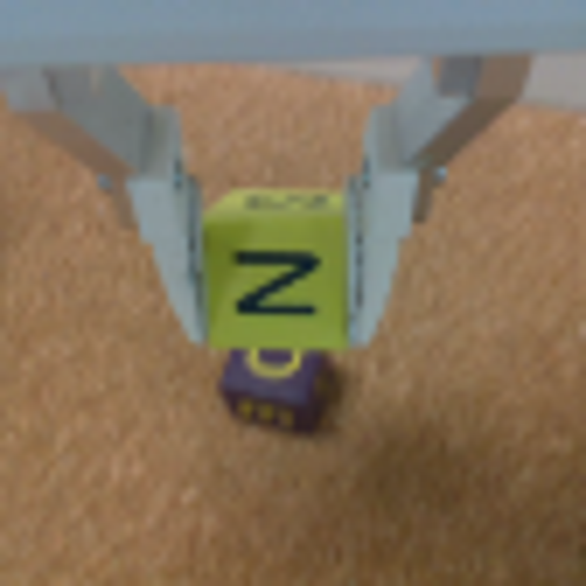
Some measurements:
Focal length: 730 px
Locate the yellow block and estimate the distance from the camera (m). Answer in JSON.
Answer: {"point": [275, 275], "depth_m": 0.196}
